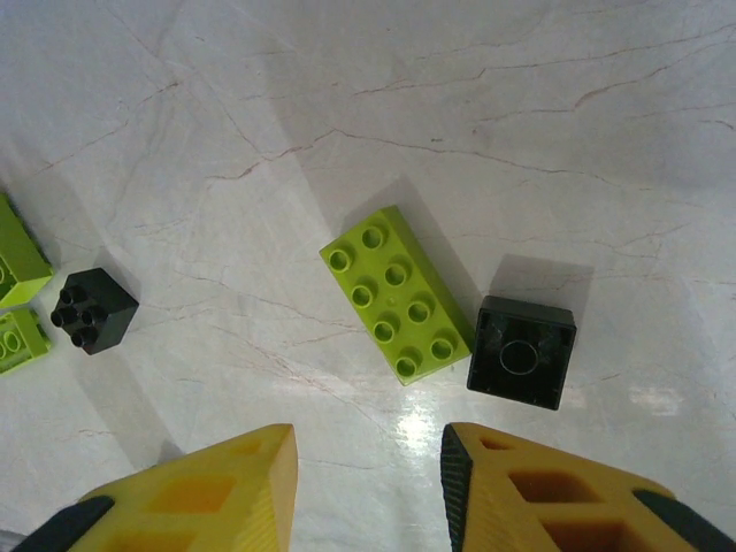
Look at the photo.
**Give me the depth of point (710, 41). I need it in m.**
0.139 m.

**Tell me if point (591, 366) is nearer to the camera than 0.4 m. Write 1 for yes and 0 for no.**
1

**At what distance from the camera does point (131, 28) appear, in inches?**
8.2 in.

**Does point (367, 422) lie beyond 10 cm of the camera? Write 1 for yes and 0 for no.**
1

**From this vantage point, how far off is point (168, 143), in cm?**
21.6 cm.

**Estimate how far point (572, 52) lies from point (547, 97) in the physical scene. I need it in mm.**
15 mm.

